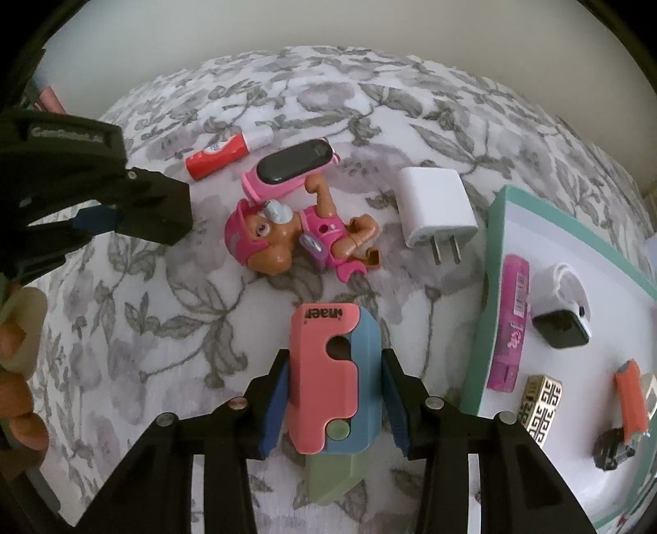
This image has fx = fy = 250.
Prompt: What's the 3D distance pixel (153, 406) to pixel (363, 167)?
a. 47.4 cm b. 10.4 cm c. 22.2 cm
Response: c

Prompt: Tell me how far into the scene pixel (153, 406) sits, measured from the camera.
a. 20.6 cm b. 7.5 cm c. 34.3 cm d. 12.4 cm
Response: d

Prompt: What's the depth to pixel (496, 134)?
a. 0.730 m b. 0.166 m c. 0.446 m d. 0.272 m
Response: b

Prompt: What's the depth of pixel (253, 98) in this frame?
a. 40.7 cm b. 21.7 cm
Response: b

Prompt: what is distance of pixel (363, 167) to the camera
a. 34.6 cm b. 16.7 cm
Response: b

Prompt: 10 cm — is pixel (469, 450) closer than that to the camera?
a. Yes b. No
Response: a

